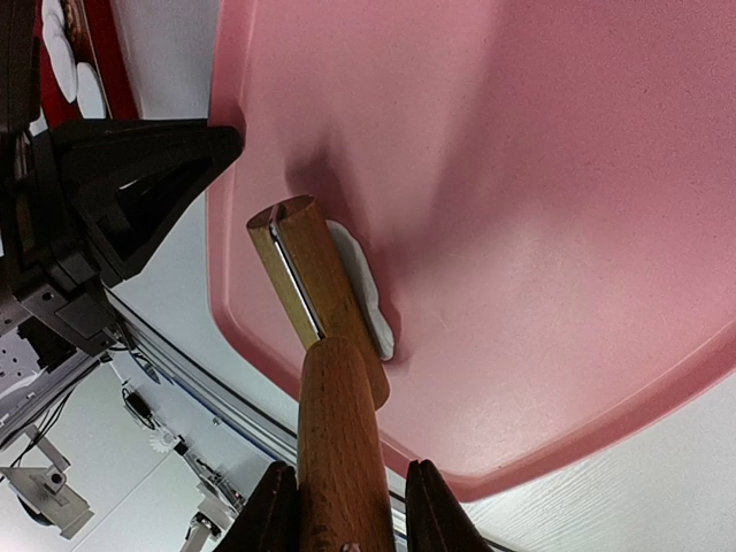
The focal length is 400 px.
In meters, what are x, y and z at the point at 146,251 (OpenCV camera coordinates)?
(-0.096, -0.011, 0.161)

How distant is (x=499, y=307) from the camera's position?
14.3 centimetres

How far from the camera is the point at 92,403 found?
4.532 feet

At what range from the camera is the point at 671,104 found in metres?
0.07

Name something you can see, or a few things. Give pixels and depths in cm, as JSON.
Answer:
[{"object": "wooden roller", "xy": [308, 268], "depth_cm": 14.5}, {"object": "pink board", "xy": [528, 173], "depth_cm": 10.9}, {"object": "dough", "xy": [366, 301], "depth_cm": 16.5}]

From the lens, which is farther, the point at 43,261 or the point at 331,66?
the point at 331,66

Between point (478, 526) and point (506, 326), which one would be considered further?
point (478, 526)

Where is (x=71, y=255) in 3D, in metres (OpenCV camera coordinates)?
(-0.090, -0.007, 0.101)

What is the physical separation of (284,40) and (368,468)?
0.14 metres

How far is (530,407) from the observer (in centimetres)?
16.3

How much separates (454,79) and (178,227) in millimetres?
213

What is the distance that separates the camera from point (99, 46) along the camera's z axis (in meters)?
0.17

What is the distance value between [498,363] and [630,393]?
0.06 meters

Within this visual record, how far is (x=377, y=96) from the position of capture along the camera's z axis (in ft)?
0.40

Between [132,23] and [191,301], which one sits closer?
[132,23]

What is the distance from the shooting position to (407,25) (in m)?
0.10

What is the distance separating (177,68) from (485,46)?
0.15 meters

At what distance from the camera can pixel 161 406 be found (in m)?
0.68
